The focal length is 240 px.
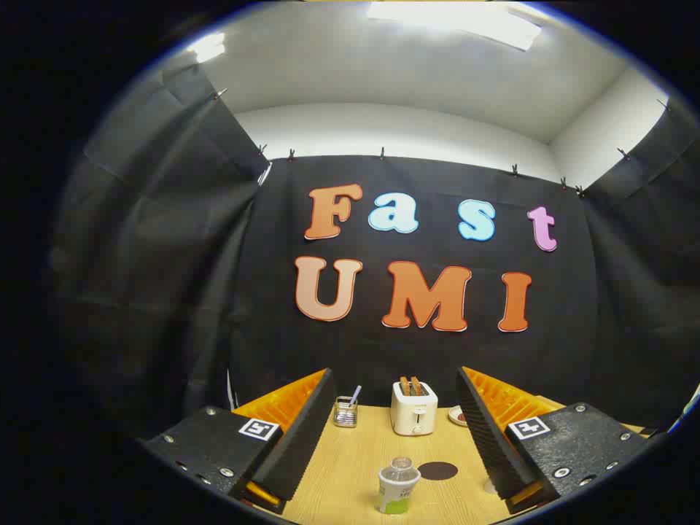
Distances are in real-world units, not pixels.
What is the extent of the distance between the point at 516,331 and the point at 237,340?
121.1cm

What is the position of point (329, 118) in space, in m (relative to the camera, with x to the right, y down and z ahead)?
(-0.321, -1.832, 2.213)

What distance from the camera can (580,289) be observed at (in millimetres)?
790

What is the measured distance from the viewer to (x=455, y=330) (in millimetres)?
828

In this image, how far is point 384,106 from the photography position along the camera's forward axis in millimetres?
2276

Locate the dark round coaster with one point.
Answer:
(437, 469)

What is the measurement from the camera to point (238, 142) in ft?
3.310

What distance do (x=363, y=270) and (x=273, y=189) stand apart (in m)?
0.747

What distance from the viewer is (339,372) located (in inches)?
33.78

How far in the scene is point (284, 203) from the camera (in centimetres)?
117.9

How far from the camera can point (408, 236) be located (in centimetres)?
100.2

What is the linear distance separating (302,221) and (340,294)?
452mm

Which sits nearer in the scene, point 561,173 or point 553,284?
point 553,284

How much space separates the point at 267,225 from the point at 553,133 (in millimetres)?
3540

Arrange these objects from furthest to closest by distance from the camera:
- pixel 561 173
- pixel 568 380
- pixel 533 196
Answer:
pixel 561 173 → pixel 533 196 → pixel 568 380

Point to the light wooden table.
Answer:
[356, 467]

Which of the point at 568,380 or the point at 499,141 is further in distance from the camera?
the point at 499,141

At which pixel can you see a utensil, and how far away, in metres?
[345,410], 0.583 metres

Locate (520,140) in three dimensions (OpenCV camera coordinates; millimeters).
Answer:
(2015, -1846, 2058)

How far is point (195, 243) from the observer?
80.9cm
